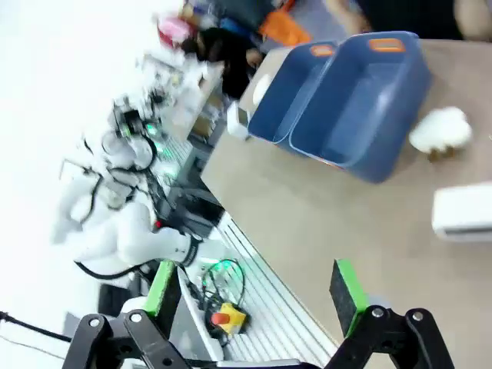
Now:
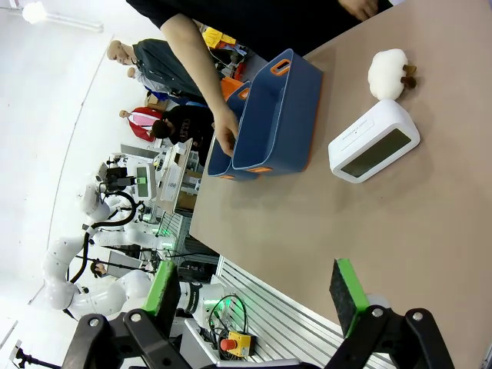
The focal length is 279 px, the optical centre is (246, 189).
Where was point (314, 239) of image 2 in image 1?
[369, 272]
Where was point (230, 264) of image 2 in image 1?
[237, 225]
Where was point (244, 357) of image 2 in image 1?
[232, 335]
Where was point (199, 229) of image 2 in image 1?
[216, 179]
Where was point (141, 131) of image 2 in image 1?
[167, 40]
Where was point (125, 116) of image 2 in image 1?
[155, 23]
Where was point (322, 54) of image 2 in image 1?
[434, 52]
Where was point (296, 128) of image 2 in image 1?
[391, 135]
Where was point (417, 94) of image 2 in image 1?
out of view
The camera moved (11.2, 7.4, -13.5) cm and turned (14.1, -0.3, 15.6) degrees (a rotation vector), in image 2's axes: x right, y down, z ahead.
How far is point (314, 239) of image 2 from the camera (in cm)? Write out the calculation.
In image 1: (369, 272)
Lens distortion: too large to triangulate
Depth ~ 49.3 cm
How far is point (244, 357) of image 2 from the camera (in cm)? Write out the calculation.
In image 1: (232, 335)
Lens distortion: too large to triangulate
Depth ~ 79.3 cm
